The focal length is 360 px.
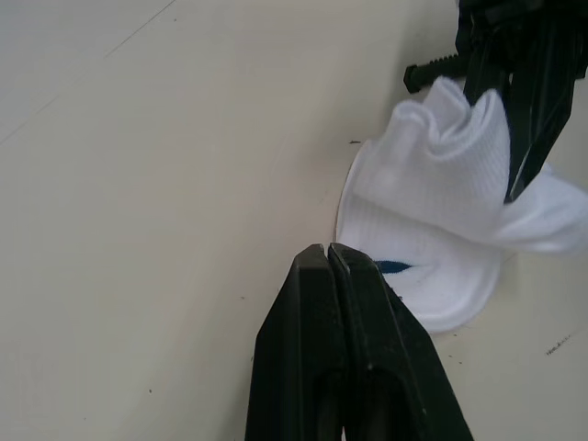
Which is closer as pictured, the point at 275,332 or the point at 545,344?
the point at 275,332

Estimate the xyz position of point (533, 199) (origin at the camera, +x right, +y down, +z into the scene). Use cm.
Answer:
(7.9, -0.6, 11.7)

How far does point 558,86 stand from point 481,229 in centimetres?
5.5

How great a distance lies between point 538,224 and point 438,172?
1.47 inches

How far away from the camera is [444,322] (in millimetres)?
151

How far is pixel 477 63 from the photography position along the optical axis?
14.2 cm

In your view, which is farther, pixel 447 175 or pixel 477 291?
pixel 477 291

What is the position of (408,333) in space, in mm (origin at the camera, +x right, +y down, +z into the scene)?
(21, 20, 63)

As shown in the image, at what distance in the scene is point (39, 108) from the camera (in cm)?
27.6

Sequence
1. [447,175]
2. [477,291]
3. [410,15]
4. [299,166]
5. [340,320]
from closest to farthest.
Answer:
[340,320], [447,175], [477,291], [299,166], [410,15]

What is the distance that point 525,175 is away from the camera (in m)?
0.114

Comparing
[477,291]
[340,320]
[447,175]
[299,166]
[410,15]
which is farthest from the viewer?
[410,15]

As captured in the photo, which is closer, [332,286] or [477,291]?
[332,286]

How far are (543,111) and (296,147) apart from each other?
13.8 cm

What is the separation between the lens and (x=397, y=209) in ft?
0.464

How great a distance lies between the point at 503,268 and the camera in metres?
0.175

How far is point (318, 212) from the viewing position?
201 mm

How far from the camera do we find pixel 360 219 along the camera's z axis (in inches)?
6.66

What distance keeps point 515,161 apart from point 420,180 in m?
0.030

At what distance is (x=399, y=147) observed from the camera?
12.0 cm

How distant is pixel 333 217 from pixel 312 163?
41 mm

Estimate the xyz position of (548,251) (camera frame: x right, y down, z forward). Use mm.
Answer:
(86, 11, 119)

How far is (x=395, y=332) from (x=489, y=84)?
11.6 centimetres
